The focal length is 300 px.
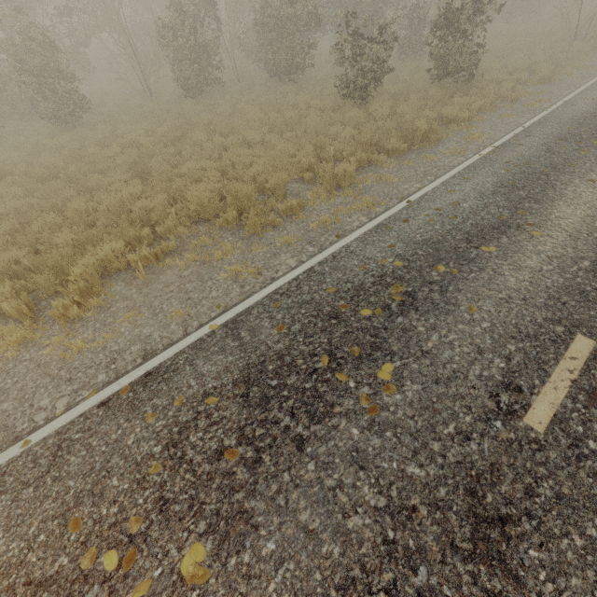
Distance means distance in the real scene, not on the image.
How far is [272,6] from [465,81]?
34.9 ft

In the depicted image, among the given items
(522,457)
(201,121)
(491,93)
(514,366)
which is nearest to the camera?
(522,457)

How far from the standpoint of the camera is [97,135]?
1370cm

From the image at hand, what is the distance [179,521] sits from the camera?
2.64 m

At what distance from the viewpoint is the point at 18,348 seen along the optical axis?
470cm

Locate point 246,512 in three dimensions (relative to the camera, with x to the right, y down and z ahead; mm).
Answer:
(-456, 1887, 2631)

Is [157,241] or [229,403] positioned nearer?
[229,403]

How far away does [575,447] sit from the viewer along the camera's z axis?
2707mm

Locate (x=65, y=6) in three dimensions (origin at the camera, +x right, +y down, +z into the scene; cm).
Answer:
(-1369, -1715, 1756)

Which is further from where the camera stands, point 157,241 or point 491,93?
point 491,93

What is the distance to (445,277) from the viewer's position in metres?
4.50

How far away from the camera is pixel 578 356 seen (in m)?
3.32

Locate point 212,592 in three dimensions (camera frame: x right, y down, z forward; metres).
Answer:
(-0.66, 2.25, 2.28)

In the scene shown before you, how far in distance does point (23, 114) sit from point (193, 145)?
15.2 metres

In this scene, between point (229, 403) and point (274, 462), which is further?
point (229, 403)

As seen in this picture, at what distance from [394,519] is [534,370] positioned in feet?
7.28

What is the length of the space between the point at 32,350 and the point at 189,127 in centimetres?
1217

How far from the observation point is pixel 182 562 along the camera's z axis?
2.42 metres

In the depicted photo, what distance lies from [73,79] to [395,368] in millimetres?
20400

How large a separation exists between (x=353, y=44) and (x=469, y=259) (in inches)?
454

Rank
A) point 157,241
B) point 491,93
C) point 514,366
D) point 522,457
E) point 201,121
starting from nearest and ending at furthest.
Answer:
point 522,457, point 514,366, point 157,241, point 491,93, point 201,121

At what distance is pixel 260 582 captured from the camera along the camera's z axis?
229cm

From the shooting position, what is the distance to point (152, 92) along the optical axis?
66.8ft
